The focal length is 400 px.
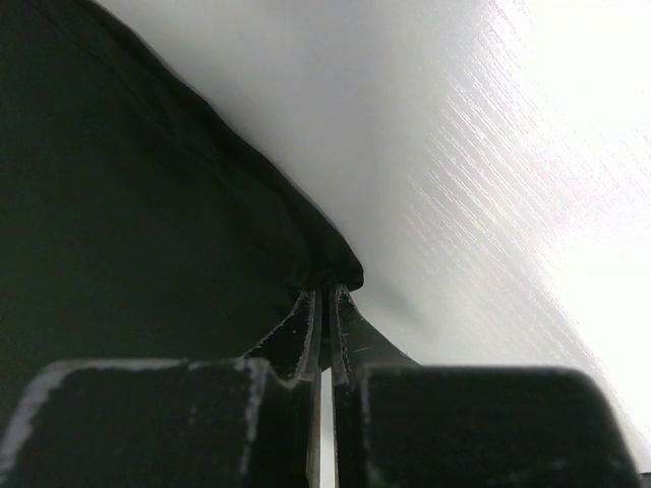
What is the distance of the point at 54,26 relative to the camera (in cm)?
12.2

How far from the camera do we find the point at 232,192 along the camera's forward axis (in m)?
0.139

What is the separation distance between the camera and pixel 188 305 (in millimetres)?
178

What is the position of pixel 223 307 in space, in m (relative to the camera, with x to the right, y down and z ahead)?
(-0.045, 0.029, 0.174)

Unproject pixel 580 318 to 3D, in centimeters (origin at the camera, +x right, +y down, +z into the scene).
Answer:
(9.1, 2.8, 14.2)

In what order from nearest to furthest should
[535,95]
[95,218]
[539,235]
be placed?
1. [535,95]
2. [539,235]
3. [95,218]

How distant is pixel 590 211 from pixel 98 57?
6.21 inches

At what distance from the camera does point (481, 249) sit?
0.136 metres

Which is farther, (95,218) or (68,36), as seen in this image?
(95,218)

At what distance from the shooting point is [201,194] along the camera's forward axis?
144mm

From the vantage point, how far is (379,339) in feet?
0.301

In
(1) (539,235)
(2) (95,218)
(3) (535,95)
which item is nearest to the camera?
(3) (535,95)

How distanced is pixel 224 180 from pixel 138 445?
0.113 metres

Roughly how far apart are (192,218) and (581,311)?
14.4 cm

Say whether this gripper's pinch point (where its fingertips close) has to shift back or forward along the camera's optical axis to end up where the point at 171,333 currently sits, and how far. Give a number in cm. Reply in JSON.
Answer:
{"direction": "forward", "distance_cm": 4.2}

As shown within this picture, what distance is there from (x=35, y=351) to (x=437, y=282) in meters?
0.214

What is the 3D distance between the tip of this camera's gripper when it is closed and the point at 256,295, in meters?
0.033

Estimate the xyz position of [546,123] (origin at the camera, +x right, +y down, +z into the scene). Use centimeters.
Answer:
(6.1, -3.2, 11.0)

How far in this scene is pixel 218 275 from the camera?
16.4 centimetres

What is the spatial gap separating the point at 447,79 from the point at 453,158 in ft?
0.075

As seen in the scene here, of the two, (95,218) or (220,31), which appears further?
(95,218)

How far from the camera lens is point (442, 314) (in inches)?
6.11

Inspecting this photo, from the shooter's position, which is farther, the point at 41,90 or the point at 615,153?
the point at 41,90

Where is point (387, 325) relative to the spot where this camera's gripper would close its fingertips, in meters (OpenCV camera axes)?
(0.026, 0.018, 0.016)

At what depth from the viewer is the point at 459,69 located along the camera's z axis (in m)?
0.108

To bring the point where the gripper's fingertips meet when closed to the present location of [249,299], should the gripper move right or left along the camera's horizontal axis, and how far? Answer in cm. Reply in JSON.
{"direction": "left", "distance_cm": 3.1}

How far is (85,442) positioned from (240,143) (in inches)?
4.33
